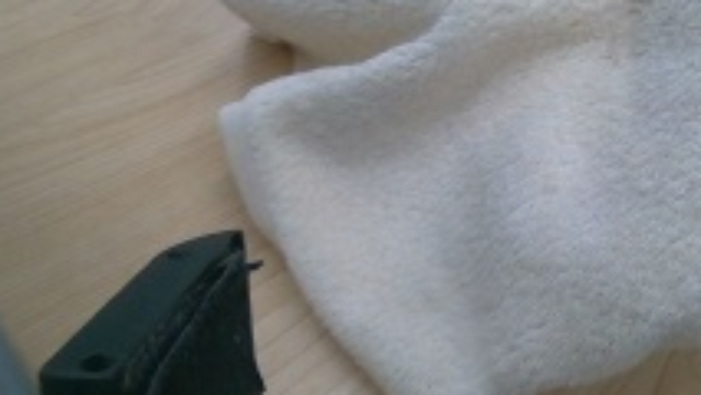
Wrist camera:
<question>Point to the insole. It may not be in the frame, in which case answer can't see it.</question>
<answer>can't see it</answer>
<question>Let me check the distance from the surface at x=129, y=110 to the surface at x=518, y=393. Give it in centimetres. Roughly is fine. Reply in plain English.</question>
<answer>Around 19 centimeters.</answer>
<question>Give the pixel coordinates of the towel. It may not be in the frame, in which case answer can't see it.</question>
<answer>x=567, y=120</answer>
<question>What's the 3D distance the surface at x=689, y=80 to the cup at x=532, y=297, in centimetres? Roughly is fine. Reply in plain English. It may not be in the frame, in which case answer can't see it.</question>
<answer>can't see it</answer>
